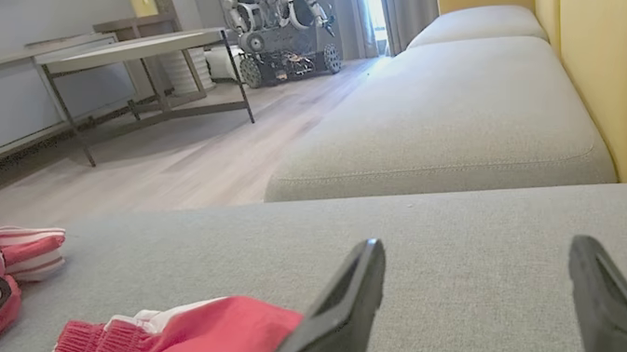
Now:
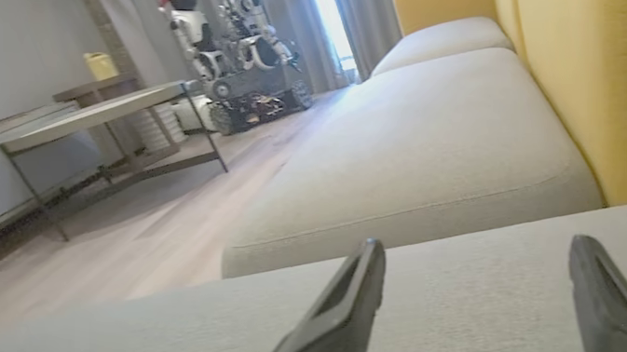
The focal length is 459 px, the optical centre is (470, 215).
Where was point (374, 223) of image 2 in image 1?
[410, 174]
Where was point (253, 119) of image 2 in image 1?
[282, 76]
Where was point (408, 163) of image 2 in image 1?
[446, 126]
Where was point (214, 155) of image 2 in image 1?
[243, 104]
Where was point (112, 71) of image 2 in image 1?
[152, 9]
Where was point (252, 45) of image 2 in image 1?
[290, 3]
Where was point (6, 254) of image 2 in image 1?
[32, 171]
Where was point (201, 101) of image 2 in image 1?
[235, 50]
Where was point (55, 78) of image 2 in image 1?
[97, 9]
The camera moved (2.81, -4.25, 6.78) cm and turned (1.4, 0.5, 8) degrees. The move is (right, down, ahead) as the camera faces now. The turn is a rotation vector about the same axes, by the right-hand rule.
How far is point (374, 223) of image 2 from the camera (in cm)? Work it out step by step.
Same point in image 1: (410, 174)
Lens distortion: small
Without the rotation = (410, 174) rotated by (-1.4, -0.5, -8) degrees = (402, 194)
Parallax in y = 194 - 223 = -29 px
Pixels from centre = 194 - 215 = -21 px
Depth = (focal length * move down - pixels from centre * move ahead) / parallax = (459 * (-4.25) - (-21) * 6.78) / (-29) = (-1950.75 - (-142.38)) / (-29) = -1808.37 / (-29) = 62.4 cm
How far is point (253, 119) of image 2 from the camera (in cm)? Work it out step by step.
Same point in image 1: (282, 76)
Lens distortion: small
Without the rotation = (282, 76) rotated by (-1.4, -0.5, -8) degrees = (262, 115)
Parallax in x = 262 - 253 = 9 px, too small to triangulate
Depth ~ 319.9 cm
